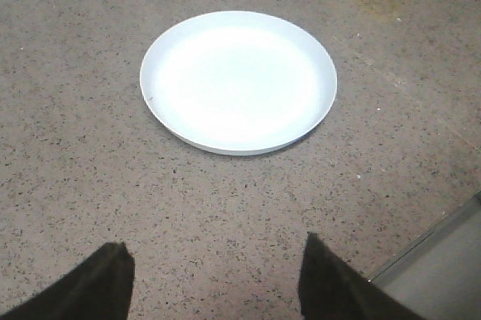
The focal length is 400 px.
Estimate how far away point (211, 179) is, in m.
0.340
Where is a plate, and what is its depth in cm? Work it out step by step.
Location: (241, 83)
Opposite edges: (140, 83), (336, 83)
Size in pixels = 336 - 140 = 196 px
True size ≈ 18.2 cm
Distance from the camera = focal length · true size / size in pixels = 400 · 18.2 / 196 = 37.1 cm
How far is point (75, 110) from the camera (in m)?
0.379
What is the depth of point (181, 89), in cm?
38.9
